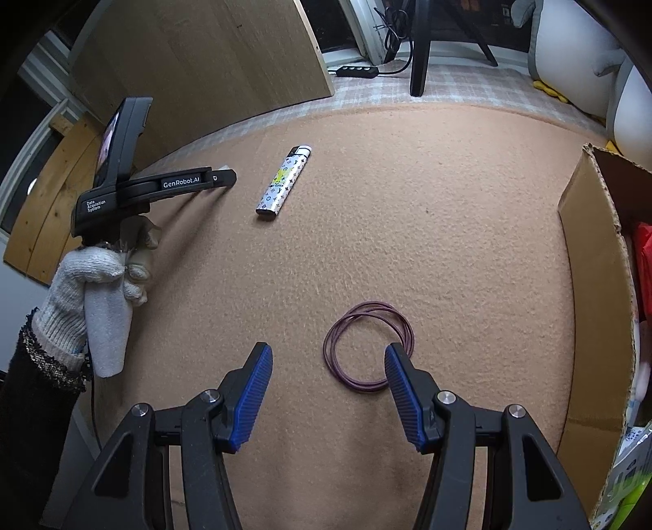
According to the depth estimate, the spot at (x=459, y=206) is 15.5cm from the camera.
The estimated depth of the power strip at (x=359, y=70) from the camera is 26.6cm.
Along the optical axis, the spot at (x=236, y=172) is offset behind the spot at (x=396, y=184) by 8.6cm.
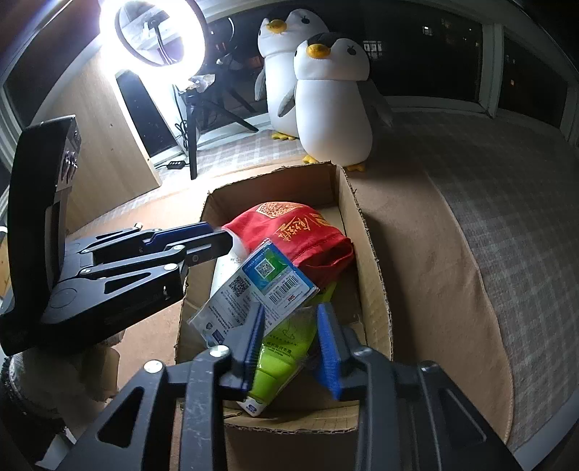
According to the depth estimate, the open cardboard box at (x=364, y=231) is 18.8cm from the camera.
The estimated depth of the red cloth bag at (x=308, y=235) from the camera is 20.2cm.
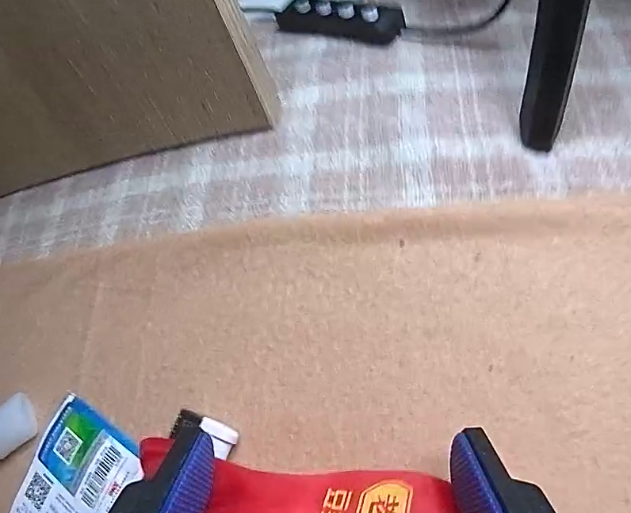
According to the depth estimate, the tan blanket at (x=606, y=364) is 13.1cm from the camera.
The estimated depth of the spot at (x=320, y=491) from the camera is 10.9cm.
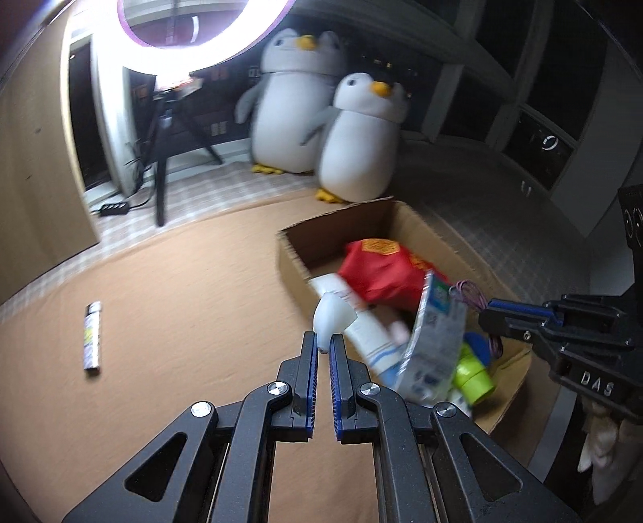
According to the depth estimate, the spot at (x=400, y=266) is 22.4cm from the camera.
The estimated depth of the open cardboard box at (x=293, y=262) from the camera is 21.0cm.
